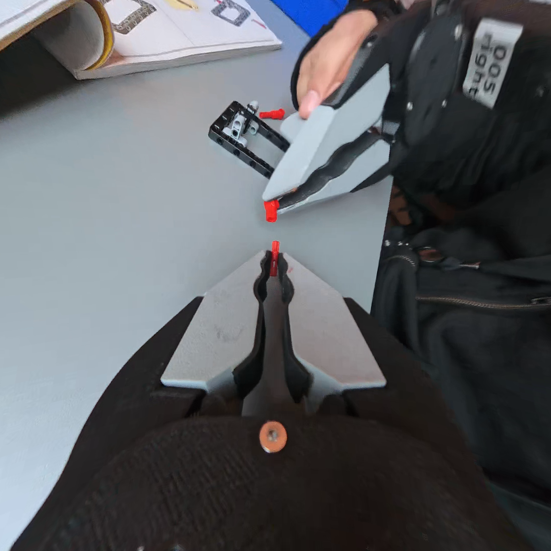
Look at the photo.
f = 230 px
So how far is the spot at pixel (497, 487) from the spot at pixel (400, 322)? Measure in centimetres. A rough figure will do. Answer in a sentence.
The distance from the spot at pixel (497, 487) to the spot at pixel (400, 322) is 14 centimetres.
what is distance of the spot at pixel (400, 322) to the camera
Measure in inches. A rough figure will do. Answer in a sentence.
The distance from the camera to the spot at pixel (400, 322) is 9 inches.
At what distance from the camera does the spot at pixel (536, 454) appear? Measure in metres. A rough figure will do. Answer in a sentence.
The camera is separated from the spot at pixel (536, 454) by 0.17 metres.
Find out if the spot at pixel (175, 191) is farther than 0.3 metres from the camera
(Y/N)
N
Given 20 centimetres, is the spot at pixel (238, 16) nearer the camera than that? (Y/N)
N
